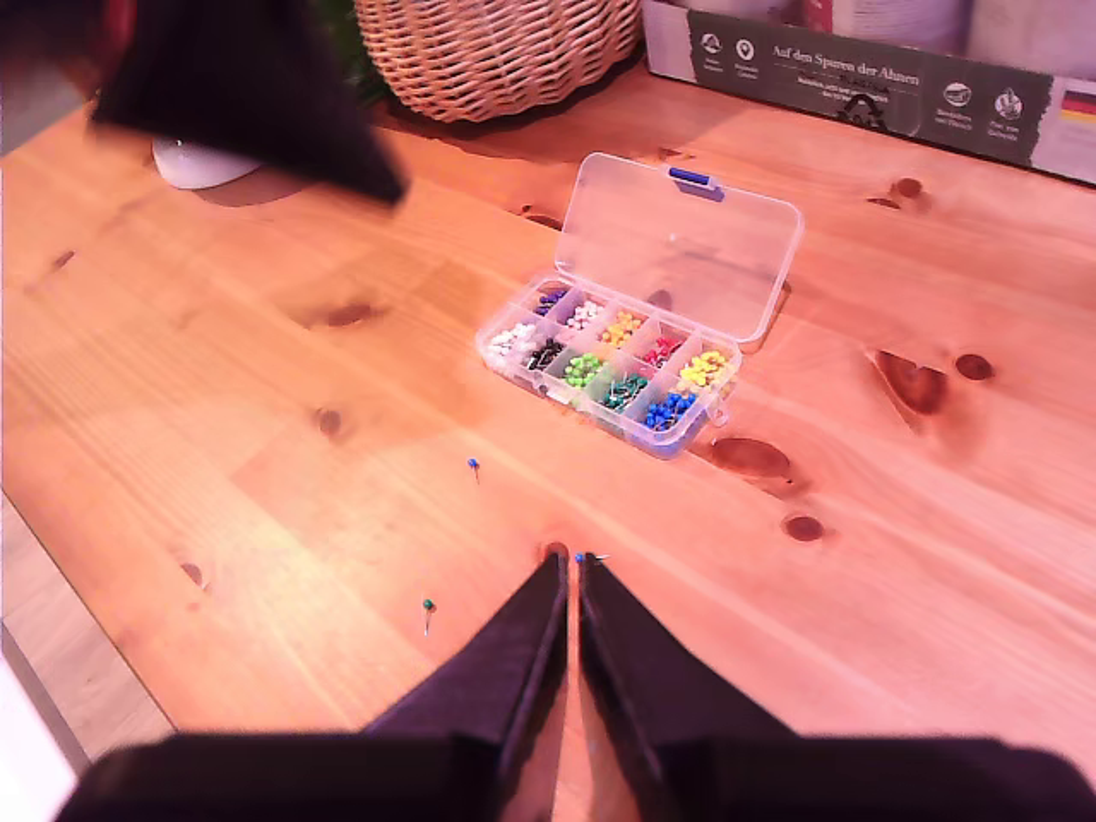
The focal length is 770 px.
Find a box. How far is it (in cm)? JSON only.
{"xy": [668, 247], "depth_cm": 43.3}
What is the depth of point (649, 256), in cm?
43.7
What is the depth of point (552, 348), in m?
0.396
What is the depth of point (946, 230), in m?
0.395
